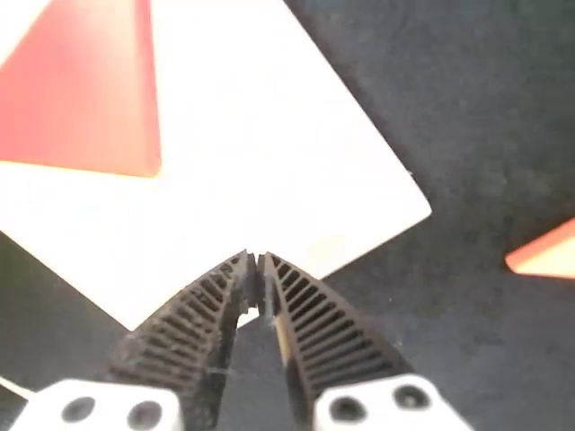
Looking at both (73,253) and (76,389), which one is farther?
(73,253)

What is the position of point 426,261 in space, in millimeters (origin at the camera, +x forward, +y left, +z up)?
(150, -53, -19)

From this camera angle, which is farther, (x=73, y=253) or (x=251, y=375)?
(x=251, y=375)

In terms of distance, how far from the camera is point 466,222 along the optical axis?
14.1 centimetres

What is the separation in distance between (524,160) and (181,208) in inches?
4.48

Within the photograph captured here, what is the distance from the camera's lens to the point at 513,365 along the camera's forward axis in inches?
6.88

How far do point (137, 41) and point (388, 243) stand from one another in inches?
4.05

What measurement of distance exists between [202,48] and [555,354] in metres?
0.182

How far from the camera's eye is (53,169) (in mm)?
137

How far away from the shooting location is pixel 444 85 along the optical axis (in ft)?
0.393

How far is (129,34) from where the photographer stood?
0.110m

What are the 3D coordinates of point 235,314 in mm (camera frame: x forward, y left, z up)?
(113, 13, -29)

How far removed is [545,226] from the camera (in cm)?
14.1

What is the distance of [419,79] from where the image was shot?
11.9 cm

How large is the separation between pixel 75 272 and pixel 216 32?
0.106 m

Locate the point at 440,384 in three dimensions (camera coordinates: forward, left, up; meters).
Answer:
(0.182, -0.070, -0.078)

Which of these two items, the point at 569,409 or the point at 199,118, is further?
the point at 569,409

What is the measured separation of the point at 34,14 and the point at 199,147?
5.6cm

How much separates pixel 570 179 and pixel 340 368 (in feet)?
0.340

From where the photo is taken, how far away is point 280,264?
11.9 cm

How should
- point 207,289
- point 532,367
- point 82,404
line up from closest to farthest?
point 82,404, point 207,289, point 532,367

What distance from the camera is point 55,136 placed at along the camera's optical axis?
12.4 cm

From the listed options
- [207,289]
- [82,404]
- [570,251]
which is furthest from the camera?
[570,251]
